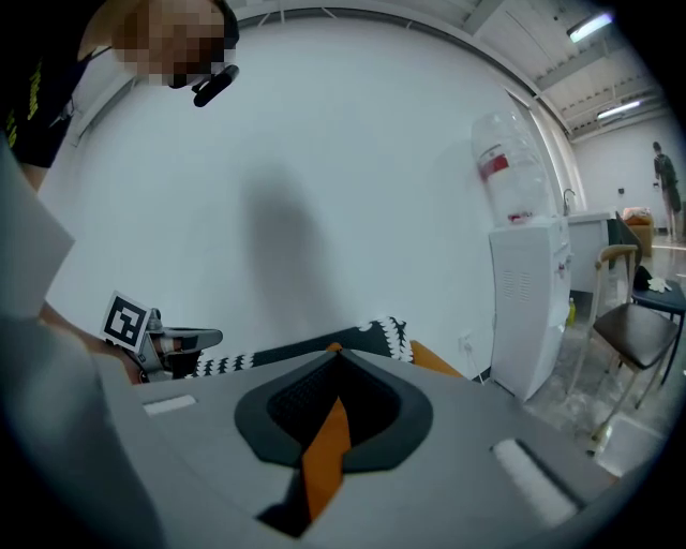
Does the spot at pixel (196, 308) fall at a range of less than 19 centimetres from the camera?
no
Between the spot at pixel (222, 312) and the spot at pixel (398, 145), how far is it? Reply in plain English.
In the real scene, the spot at pixel (398, 145) and the spot at pixel (222, 312) are separated by 85.0 centimetres, point to point.
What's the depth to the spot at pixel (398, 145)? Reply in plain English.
The estimated depth of the spot at pixel (398, 145) from the camera is 48.6 centimetres.
